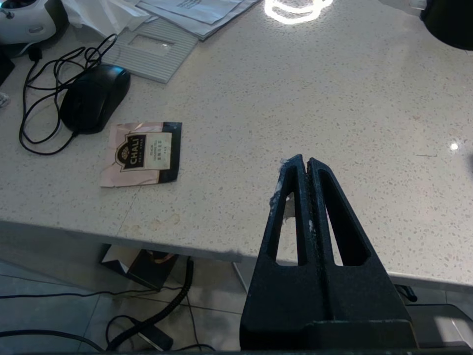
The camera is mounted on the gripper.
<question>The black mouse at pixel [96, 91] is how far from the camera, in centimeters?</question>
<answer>41 centimeters.</answer>
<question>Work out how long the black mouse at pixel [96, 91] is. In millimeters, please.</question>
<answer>105 millimeters.</answer>
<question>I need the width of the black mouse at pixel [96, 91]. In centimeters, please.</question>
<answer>6 centimeters.</answer>
